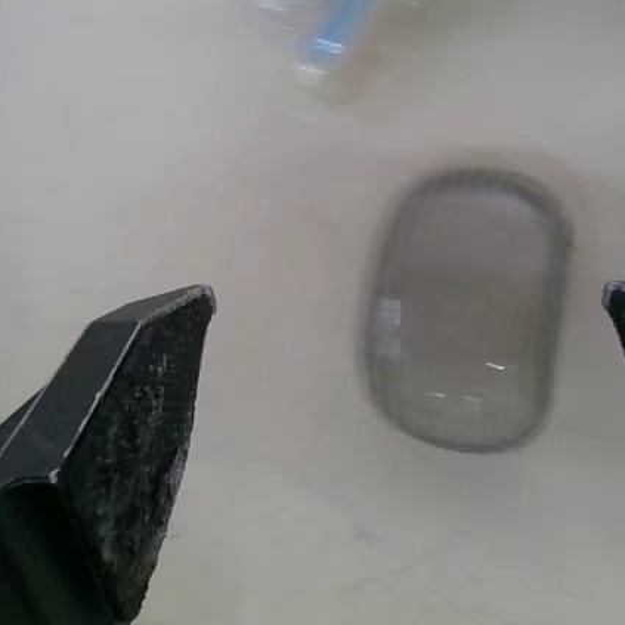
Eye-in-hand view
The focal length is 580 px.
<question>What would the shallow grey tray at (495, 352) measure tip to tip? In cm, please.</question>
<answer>7.4</answer>
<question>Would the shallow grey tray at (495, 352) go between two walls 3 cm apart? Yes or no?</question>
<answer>No</answer>
